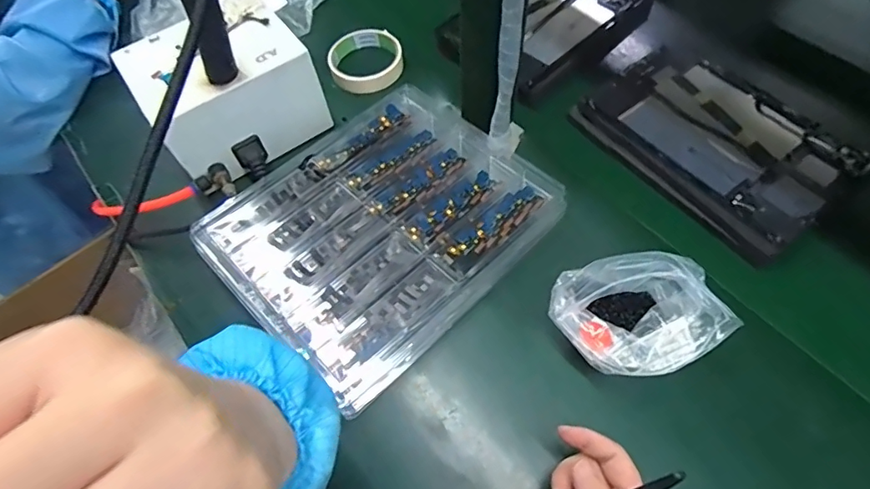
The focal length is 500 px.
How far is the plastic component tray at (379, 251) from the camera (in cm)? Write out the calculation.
Opposite edges: (264, 330), (483, 132)
Real size: about 27.8 cm
Size in the image = sqrt((483 - 264)^2 + (330 - 132)^2) = 295 px
Depth = focal length * real size / size in the image = 500 * 27.8 / 295 = 47.1 cm
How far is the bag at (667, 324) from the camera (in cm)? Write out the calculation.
Opposite edges: (549, 317), (740, 319)
Real size: about 14.7 cm
Size in the image = sqrt((740 - 549)^2 + (319 - 317)^2) = 191 px
Depth = focal length * real size / size in the image = 500 * 14.7 / 191 = 38.5 cm
